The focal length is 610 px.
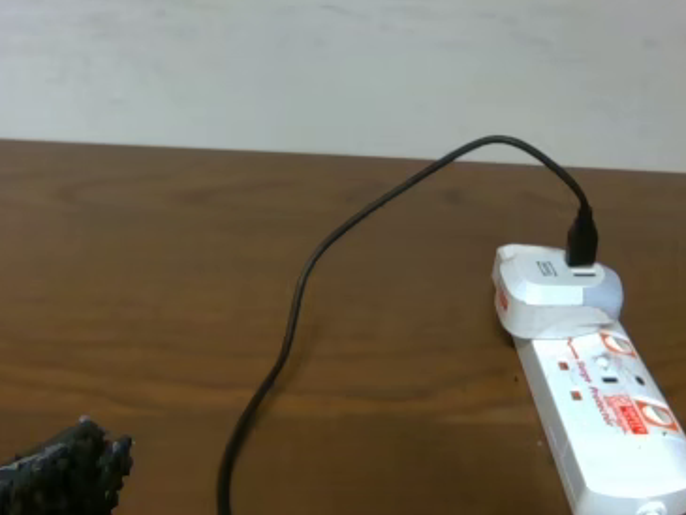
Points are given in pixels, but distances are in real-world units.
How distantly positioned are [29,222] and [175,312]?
0.178 m

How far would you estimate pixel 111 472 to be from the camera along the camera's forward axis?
0.099m

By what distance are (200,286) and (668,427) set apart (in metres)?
0.300

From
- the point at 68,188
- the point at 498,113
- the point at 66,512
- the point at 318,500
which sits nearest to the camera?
the point at 66,512

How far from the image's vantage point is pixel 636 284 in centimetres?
43.7

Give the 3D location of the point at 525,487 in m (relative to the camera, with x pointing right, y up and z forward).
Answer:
(0.089, -0.112, 0.289)

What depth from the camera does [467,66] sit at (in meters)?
0.564

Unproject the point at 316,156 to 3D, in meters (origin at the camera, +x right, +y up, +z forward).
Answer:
(-0.025, 0.102, 0.622)

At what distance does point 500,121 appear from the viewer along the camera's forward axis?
59.0 cm

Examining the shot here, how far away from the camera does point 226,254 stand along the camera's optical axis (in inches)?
18.24

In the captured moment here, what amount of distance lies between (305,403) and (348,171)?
305mm

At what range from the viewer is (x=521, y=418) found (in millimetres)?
327

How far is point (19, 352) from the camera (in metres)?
0.369

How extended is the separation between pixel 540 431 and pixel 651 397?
6.0 cm

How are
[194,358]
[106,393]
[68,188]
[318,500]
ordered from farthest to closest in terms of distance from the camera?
[68,188] → [194,358] → [106,393] → [318,500]

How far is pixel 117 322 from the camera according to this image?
394 millimetres

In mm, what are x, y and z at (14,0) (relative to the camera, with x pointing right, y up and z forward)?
(-286, 225, 557)

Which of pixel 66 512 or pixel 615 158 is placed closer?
pixel 66 512

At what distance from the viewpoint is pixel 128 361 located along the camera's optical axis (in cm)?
36.4

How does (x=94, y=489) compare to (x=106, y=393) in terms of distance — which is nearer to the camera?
(x=94, y=489)

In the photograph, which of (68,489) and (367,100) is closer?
(68,489)

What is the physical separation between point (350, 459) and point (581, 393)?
123 millimetres

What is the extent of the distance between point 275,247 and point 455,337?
0.531 feet
